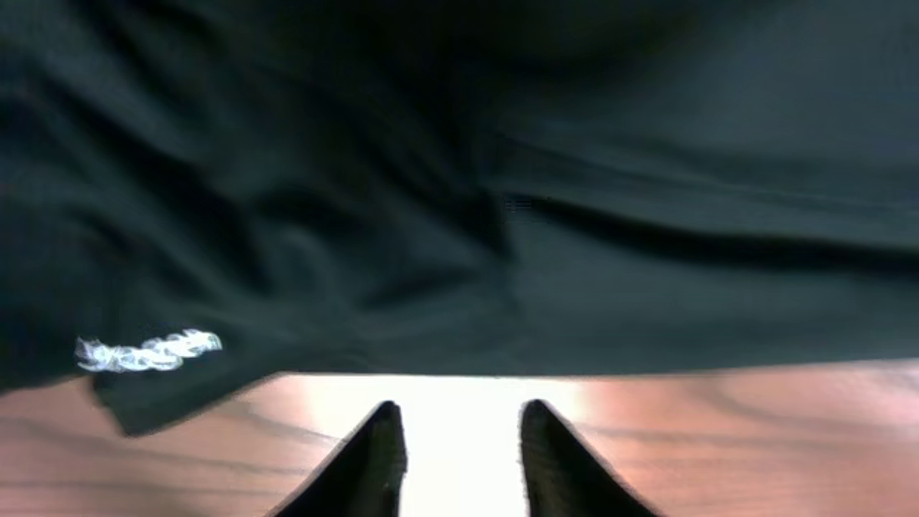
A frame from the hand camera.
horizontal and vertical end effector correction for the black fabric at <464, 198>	0.1 cm to the right / 1.8 cm up
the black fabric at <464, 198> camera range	16.6 cm
